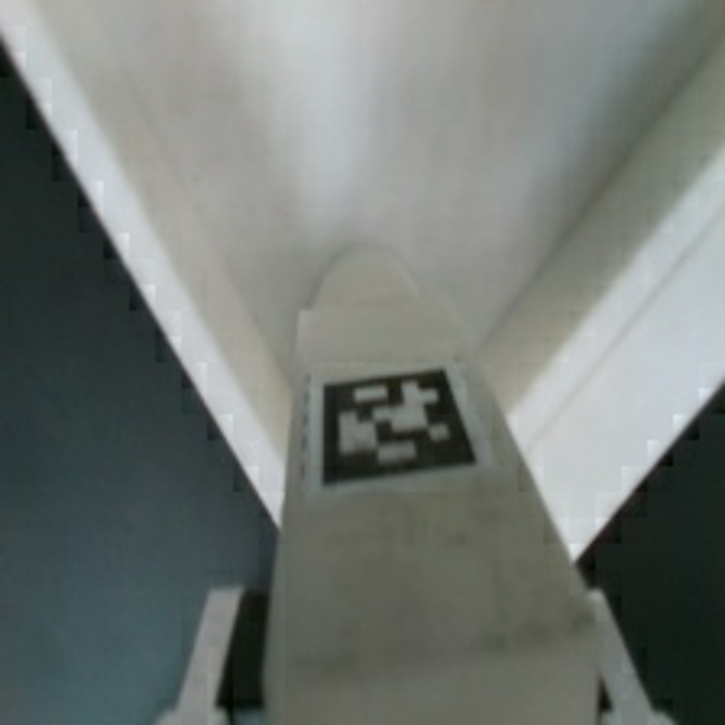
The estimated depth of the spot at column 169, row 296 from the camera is 0.101 m.
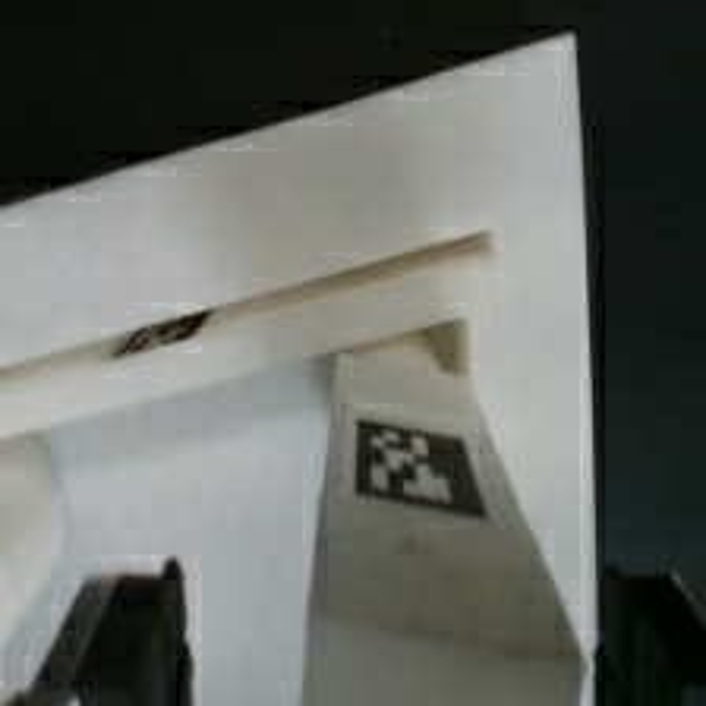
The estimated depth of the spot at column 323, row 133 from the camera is 0.111 m.
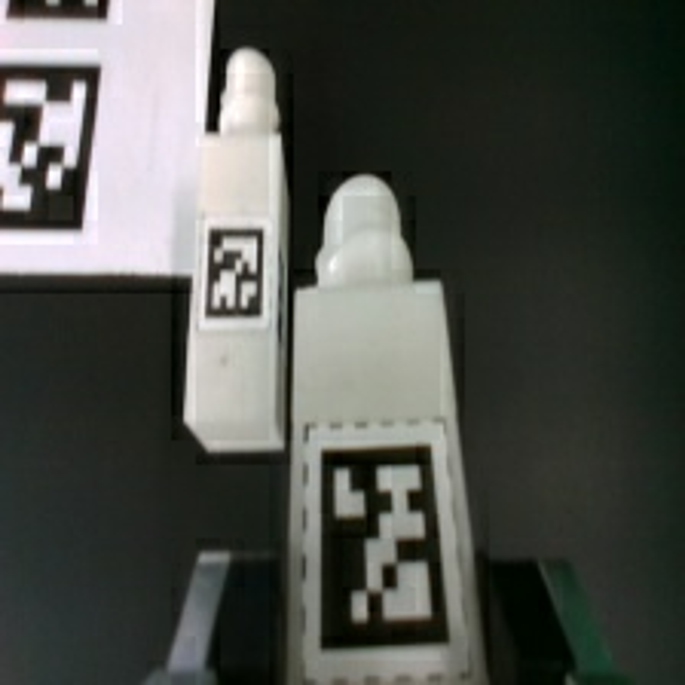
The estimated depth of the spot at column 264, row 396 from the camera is 0.159 m.
